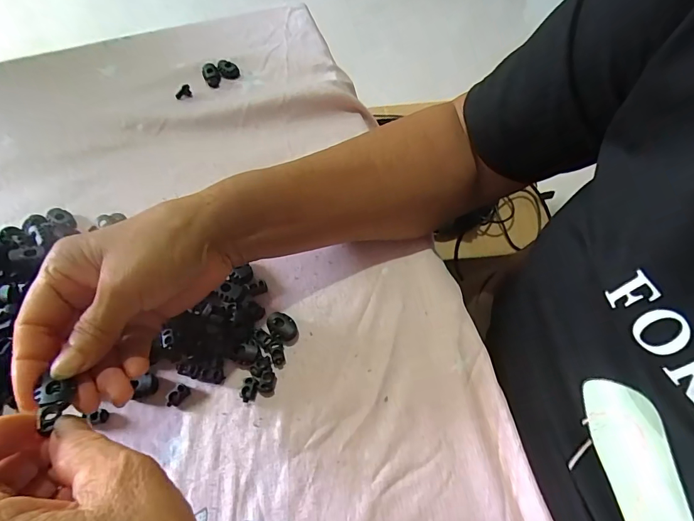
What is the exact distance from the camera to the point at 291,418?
27.1 centimetres

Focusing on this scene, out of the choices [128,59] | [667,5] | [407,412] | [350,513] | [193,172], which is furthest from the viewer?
[128,59]

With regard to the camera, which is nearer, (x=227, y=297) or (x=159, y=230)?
(x=159, y=230)

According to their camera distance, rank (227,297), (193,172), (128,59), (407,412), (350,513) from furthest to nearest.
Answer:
(128,59)
(193,172)
(227,297)
(407,412)
(350,513)

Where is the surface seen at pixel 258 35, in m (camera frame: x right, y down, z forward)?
(-0.101, -0.255, 0.467)

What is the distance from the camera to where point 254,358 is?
0.937 ft

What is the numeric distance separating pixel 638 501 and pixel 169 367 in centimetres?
27.6

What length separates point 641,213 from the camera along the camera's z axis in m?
0.190

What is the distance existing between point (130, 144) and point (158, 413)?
0.252m

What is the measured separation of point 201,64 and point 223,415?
36.8cm

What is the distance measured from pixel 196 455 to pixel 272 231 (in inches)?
5.94

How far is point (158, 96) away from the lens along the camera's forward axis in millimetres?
420

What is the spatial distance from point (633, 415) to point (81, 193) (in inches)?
16.75

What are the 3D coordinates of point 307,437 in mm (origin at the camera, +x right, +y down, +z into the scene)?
(-26, 114, 265)

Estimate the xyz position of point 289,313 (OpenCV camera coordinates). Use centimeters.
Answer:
(-4.3, 4.0, 30.7)

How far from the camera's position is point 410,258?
1.085 feet

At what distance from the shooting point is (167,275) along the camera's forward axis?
229 mm

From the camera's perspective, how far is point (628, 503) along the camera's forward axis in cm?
18.2

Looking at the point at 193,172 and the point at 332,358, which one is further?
the point at 193,172

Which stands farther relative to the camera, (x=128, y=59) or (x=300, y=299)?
(x=128, y=59)

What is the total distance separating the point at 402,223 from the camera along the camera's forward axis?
0.313m

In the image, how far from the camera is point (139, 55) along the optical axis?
45.9 centimetres

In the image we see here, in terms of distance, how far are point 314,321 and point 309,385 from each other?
4.6 centimetres
